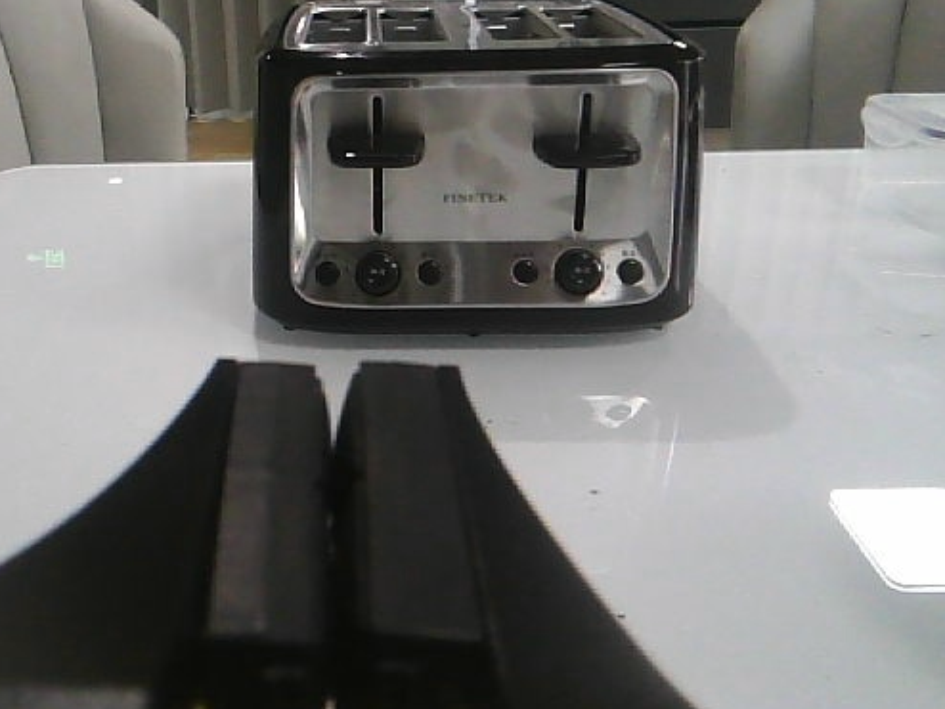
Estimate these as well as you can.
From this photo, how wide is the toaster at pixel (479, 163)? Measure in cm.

24.9 centimeters.

